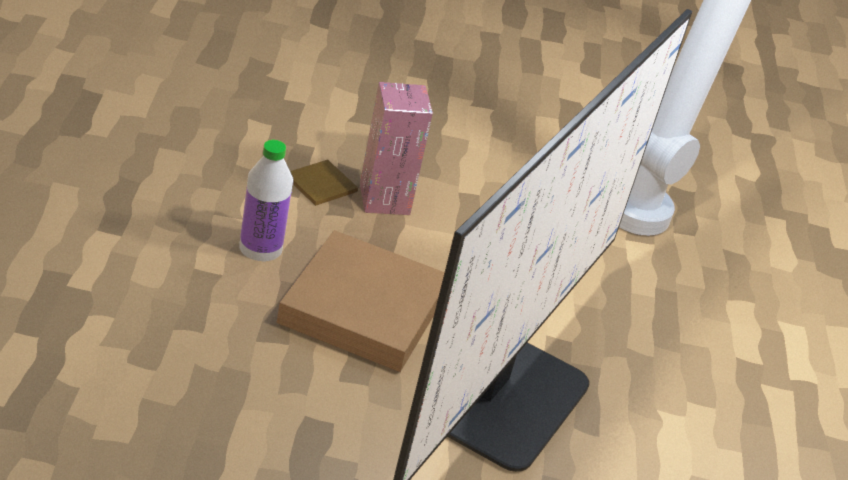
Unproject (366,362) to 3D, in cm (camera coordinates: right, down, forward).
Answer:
(-7.5, 16.0, 182.2)

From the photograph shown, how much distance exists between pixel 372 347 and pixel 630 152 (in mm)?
420

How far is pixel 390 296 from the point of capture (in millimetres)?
1875

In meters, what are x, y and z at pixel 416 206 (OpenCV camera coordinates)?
(-0.011, -0.051, 2.105)

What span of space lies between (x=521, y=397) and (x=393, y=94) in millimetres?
482

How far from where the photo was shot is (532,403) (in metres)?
1.804

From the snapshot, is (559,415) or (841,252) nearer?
(559,415)

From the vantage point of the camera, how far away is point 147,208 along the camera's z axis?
6.519 ft

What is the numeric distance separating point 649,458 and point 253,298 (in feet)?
1.853

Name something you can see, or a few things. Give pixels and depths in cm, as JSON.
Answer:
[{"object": "bottle", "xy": [266, 205], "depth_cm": 188.1}]

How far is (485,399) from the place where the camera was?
1794 millimetres

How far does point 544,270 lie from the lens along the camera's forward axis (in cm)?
167.9

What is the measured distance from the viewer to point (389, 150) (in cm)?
200.3

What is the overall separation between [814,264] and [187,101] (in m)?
1.020

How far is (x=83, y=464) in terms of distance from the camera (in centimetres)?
160.6

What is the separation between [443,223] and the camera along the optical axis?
2.085 metres

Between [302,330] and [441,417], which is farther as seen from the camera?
[302,330]

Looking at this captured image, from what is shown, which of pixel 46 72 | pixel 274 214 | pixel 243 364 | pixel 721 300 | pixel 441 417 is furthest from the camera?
pixel 46 72
